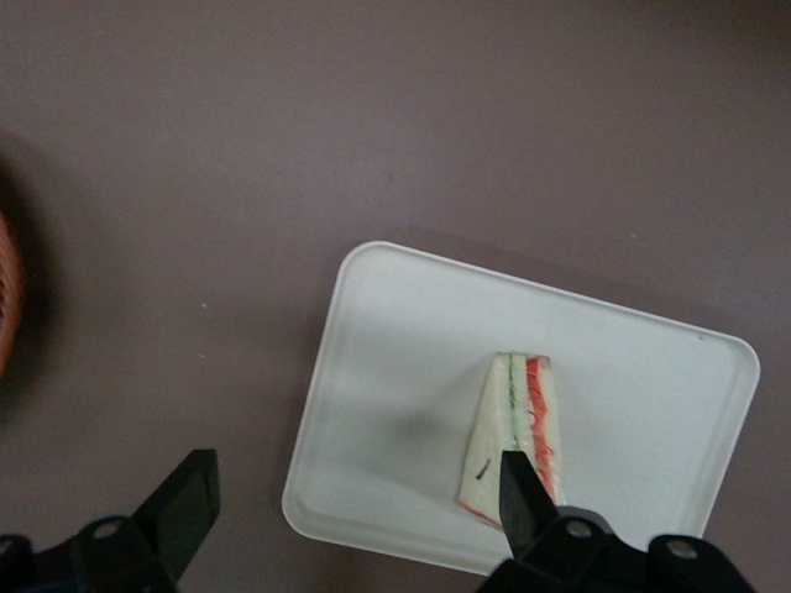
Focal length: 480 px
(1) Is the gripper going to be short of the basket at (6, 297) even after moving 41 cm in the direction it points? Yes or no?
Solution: No.
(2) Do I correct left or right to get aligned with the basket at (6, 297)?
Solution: Left.
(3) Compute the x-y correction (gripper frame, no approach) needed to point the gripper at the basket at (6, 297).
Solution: 26.2 cm left, 2.7 cm up.
